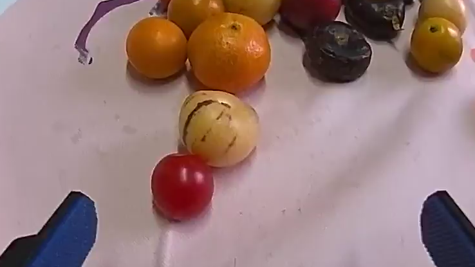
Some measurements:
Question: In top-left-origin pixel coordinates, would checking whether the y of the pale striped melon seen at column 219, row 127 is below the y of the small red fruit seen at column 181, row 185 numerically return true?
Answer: yes

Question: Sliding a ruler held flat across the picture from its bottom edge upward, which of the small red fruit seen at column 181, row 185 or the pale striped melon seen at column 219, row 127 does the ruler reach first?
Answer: the small red fruit

